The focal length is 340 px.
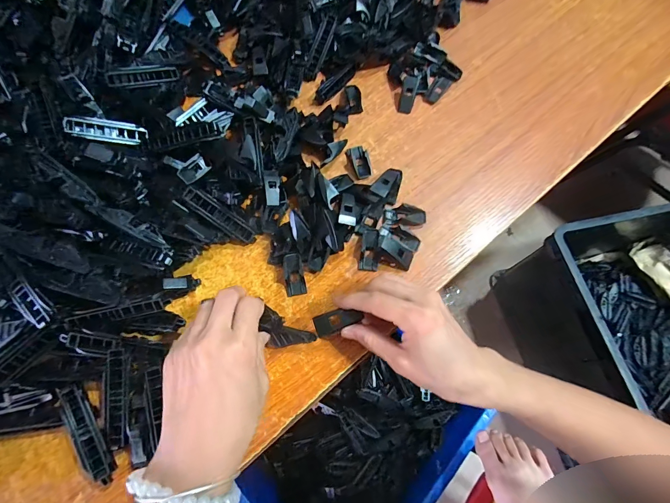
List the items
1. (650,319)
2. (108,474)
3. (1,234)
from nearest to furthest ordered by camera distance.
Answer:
(108,474) → (1,234) → (650,319)

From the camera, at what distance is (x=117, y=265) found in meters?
0.29

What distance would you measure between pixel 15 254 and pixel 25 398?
0.386 ft

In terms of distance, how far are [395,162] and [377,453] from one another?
0.49 m

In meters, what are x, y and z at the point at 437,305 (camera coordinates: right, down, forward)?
(0.075, 0.040, 0.247)

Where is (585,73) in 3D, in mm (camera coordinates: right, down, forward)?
(313, -223, 422)

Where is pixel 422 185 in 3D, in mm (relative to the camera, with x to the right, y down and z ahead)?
(96, -72, 368)

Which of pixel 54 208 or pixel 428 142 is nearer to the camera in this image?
pixel 54 208

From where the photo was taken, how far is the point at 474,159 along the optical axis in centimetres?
37.8

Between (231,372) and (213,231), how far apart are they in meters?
0.16

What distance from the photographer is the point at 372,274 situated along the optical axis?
1.077 feet

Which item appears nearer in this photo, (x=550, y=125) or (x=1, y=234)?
(x=1, y=234)

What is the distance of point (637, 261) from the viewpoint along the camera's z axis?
0.83 meters

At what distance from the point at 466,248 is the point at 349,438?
41.7 centimetres

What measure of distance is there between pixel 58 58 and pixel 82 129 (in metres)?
0.13

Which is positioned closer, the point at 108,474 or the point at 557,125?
the point at 108,474

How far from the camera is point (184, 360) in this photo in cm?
21.8

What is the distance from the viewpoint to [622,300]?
2.685 feet

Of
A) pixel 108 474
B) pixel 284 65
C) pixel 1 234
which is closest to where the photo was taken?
pixel 108 474

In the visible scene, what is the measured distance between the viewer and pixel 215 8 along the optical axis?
0.44 meters

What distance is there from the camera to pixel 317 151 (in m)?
0.38

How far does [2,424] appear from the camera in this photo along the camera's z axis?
0.27 metres
